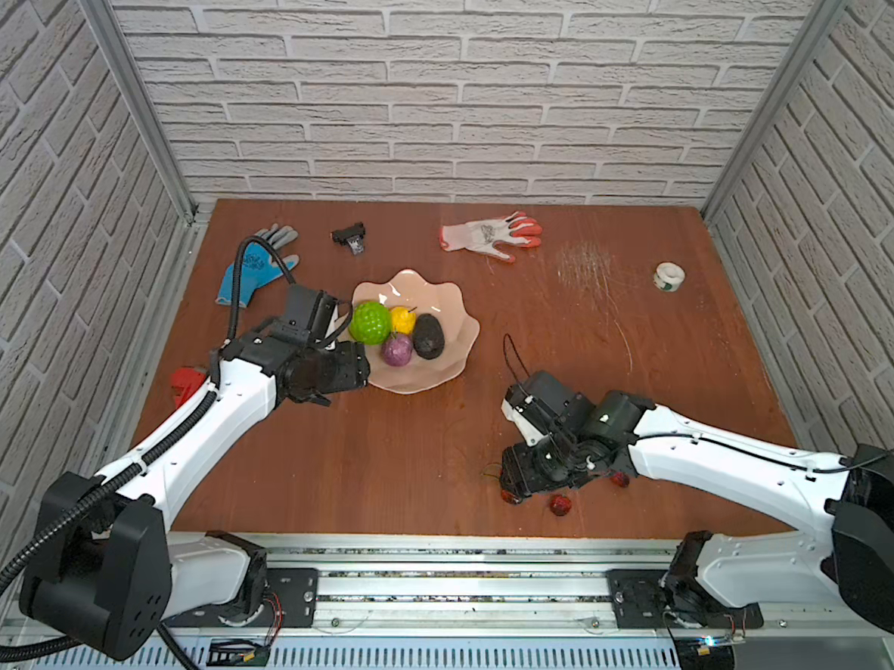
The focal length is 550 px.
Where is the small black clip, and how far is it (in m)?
(354, 237), 1.165 m
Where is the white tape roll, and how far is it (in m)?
(669, 277), 1.102 m
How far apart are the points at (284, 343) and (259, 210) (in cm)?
69.7
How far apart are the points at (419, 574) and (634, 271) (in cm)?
71.5
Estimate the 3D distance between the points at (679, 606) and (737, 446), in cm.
30.4
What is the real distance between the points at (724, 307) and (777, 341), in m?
0.110
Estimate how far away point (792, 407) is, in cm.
101.6
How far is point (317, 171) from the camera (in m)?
1.210
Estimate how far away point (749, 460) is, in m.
0.499
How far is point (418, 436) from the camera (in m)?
0.910
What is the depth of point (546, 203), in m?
1.278
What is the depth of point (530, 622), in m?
0.755
